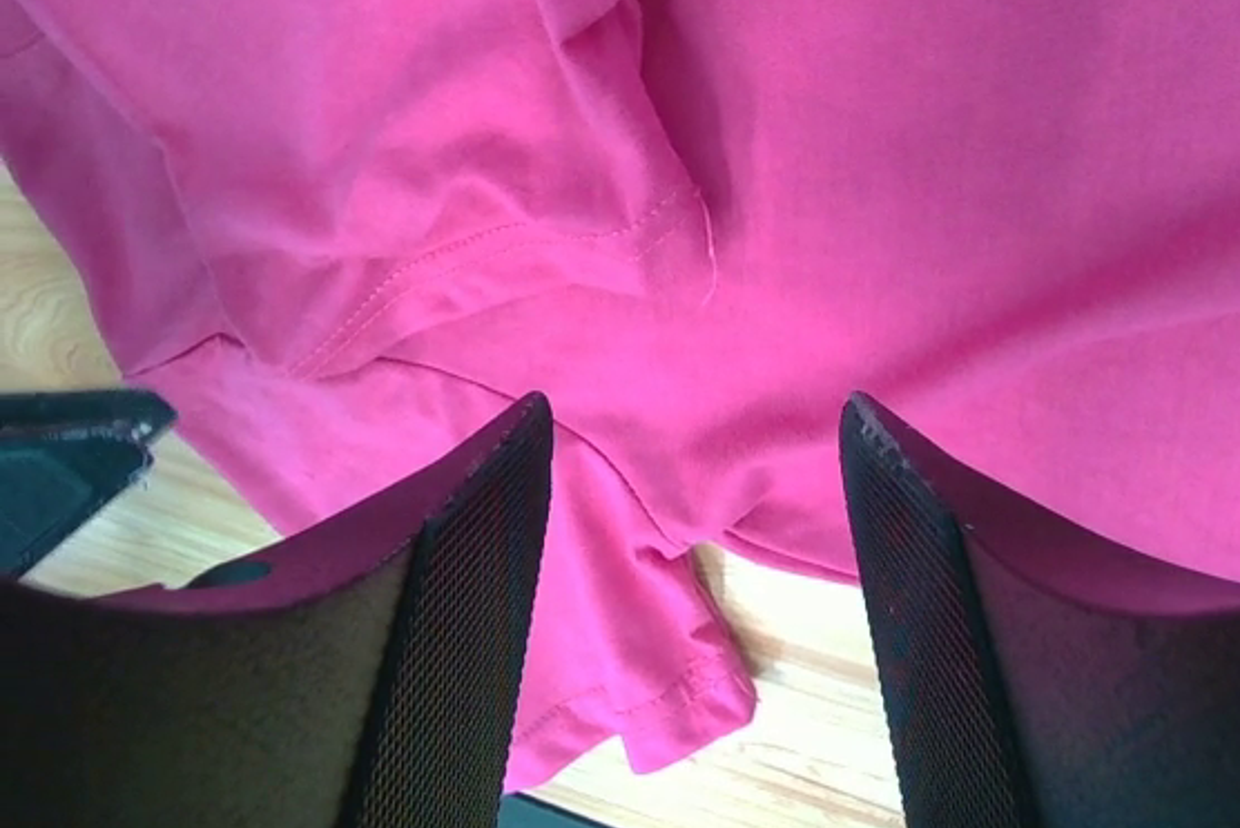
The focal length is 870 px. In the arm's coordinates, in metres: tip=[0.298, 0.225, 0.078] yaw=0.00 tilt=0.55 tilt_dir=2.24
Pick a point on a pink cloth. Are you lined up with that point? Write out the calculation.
Pink cloth: at (692, 103)
Spot straight below the gripper: (792, 283)
Error right in the picture ≈ -0.024 m
Error up in the picture ≈ 0.040 m
Picture right, in the arm's axes = (cos(yaw), sin(yaw)) = (cos(0.00), sin(0.00)) = (1.000, 0.000)
Picture up, in the arm's axes = (-sin(yaw), cos(yaw)) = (0.000, 1.000)
Move = error right × picture right + error up × picture up = -0.024 × (1.000, 0.000) + 0.040 × (0.000, 1.000) = (-0.024, 0.040) m
New position = tip + move = (0.298, 0.225) + (-0.024, 0.040) = (0.274, 0.265) m
Distance to move = √((-0.024)² + 0.040²) = 0.047 m
Lined up (within 0.02 m)? 0.047 ≥ 0.02, so no
